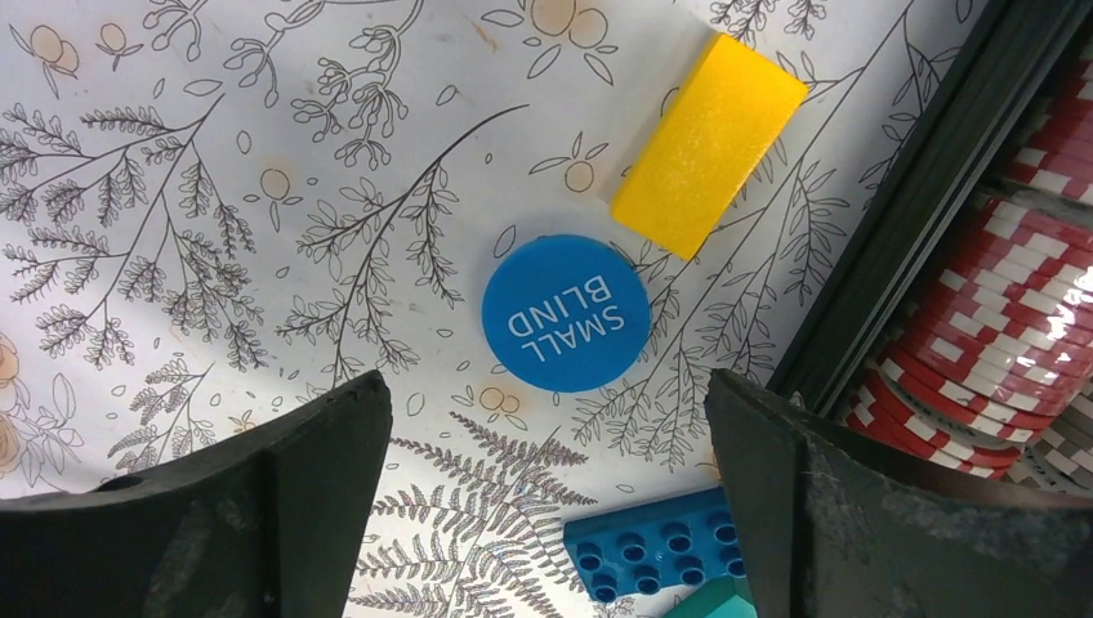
Input: How long is it, the yellow block, in cm? Roughly is fine.
Output: Around 5 cm
Input: Depth comparison between the yellow block and the blue brick seen at 647,547: which is farther?
Output: The blue brick
Input: Is the yellow block small enough across to fit a 1.1 cm opening? Answer yes or no.
Output: No
